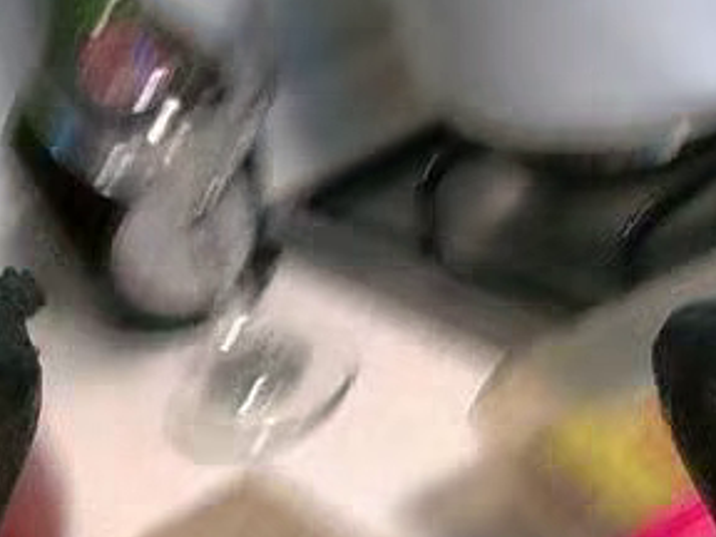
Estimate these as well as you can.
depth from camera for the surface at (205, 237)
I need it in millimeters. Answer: 360mm
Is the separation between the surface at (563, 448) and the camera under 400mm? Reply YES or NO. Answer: YES
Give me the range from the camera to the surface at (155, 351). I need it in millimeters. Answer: 445mm
